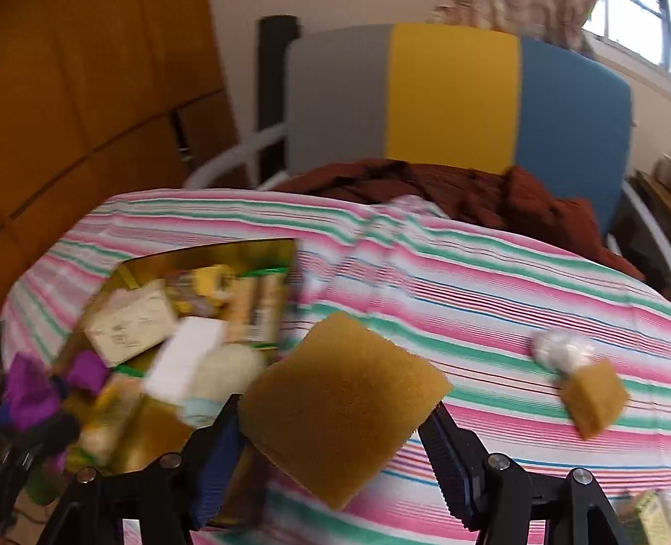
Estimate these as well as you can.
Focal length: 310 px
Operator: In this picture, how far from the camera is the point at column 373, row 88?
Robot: Roughly 83.5 centimeters
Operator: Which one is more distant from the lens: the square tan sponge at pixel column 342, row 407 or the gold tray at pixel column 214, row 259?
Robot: The gold tray
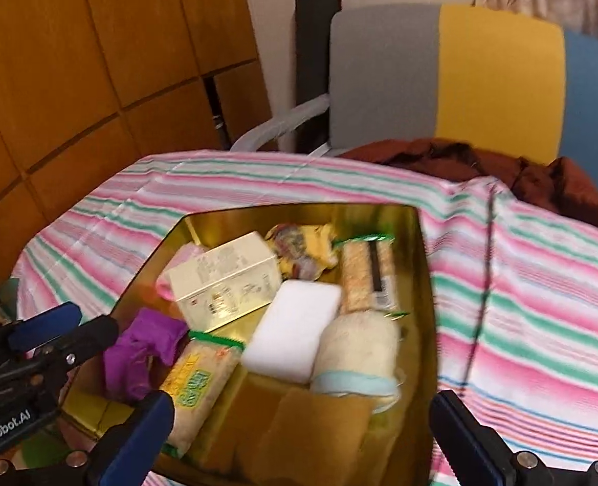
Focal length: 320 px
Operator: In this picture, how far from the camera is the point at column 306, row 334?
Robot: Roughly 24.0 centimeters
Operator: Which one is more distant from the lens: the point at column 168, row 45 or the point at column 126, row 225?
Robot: The point at column 168, row 45
